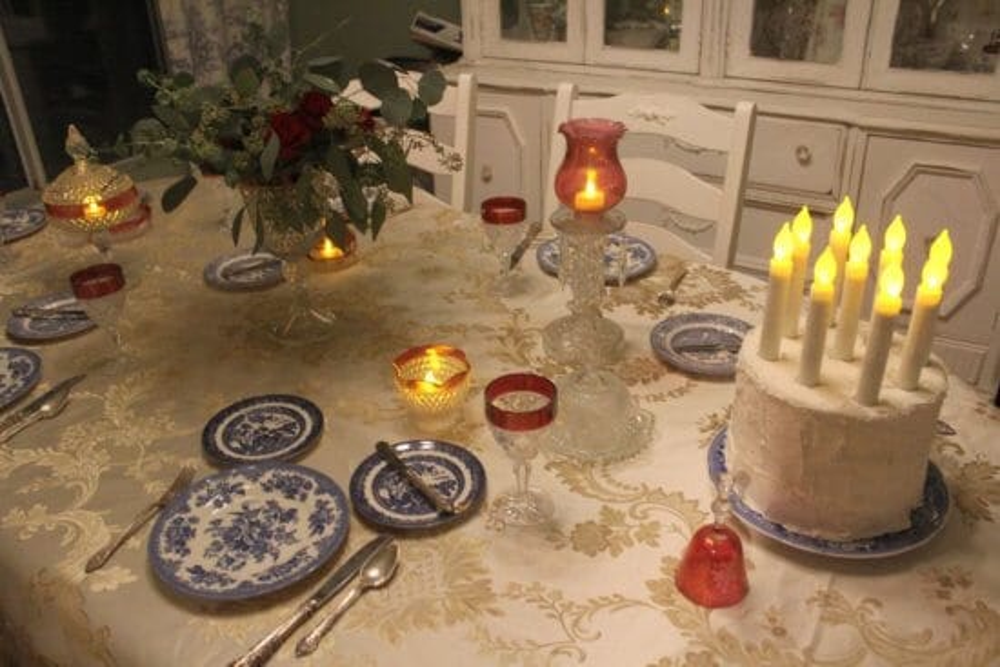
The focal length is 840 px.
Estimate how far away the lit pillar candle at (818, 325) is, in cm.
74.8
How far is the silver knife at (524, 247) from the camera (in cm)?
142.5
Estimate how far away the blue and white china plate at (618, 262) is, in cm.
137.3
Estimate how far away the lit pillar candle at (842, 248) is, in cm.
87.1
